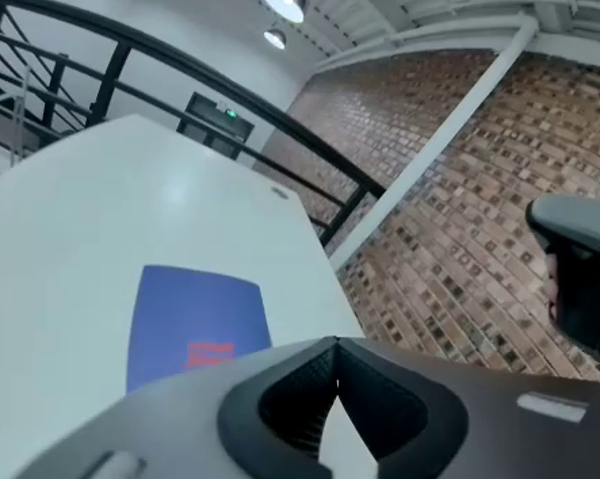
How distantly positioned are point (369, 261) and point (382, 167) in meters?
0.715

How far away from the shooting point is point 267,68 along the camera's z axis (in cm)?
441.5

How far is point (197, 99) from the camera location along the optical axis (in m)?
4.612

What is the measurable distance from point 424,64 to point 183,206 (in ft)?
7.298

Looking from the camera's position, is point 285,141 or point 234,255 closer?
point 234,255

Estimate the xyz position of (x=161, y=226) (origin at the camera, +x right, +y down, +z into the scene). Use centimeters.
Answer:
(-20.6, -1.9, 28.6)

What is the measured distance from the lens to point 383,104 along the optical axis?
5.265ft

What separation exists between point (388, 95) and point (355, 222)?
136.2 centimetres

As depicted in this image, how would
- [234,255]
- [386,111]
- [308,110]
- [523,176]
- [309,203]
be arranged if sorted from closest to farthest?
[234,255] < [523,176] < [386,111] < [309,203] < [308,110]

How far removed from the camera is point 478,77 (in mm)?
815

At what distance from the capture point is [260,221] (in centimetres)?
46.3

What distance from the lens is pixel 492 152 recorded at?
696 millimetres

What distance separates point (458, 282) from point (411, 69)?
2.012 m

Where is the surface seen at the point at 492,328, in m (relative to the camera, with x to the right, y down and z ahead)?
(0.715, 0.348, 0.531)

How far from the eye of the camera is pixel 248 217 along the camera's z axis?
0.448 meters

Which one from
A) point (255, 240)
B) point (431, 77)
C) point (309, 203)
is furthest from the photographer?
point (309, 203)

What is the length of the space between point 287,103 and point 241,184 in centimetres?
585.0

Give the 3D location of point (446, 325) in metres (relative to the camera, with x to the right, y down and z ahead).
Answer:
(0.610, 0.375, 0.693)

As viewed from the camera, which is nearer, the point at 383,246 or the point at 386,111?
the point at 383,246

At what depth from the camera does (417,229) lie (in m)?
0.969

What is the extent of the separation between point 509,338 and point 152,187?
1119 mm

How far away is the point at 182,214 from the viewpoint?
0.332 metres

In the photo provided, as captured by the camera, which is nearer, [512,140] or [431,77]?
[512,140]
